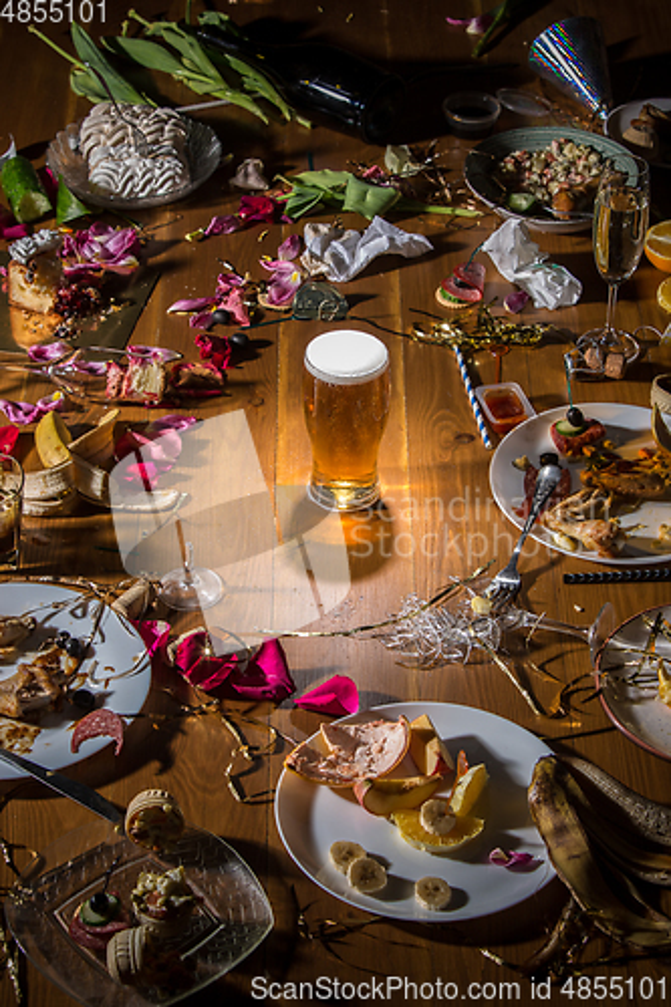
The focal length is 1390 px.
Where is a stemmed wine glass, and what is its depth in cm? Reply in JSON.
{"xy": [619, 234], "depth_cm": 138.2}
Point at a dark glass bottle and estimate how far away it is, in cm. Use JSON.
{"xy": [321, 81], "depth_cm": 177.1}
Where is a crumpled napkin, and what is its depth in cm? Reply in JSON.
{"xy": [355, 248], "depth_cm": 161.2}
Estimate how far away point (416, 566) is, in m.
1.295
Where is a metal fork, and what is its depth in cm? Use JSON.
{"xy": [510, 568], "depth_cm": 126.2}
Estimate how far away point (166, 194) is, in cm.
169.3
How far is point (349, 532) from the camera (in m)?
1.330
